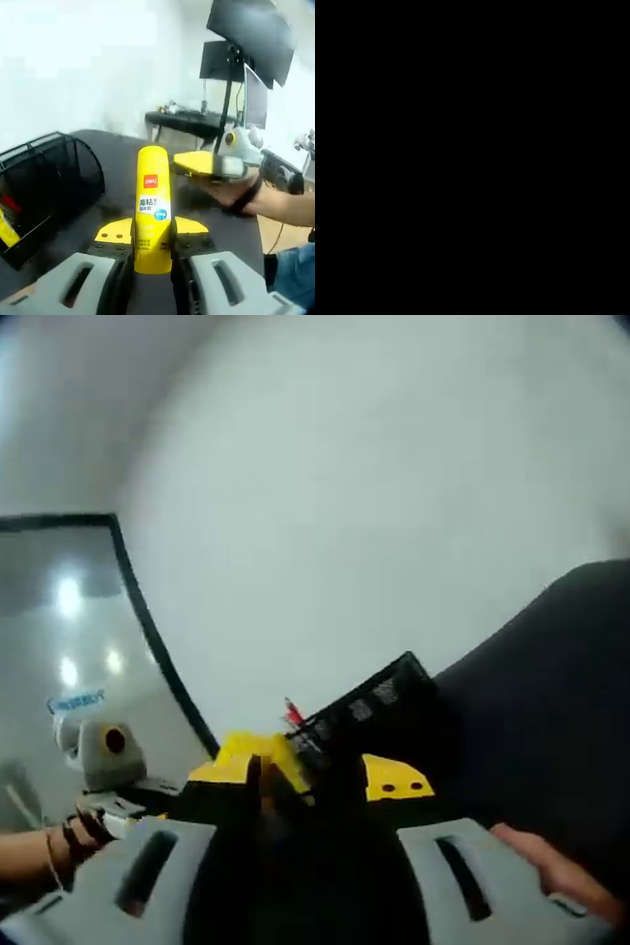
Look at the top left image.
please estimate depth for the printed label at x=153, y=209
Roughly is fine. Use a full sentence.
The image puts the printed label at x=153, y=209 at a depth of 108 millimetres.
how big is the printed label at x=153, y=209 lengthwise
Roughly is fine. Use a full sentence.
End to end, the printed label at x=153, y=209 spans about 26 millimetres.
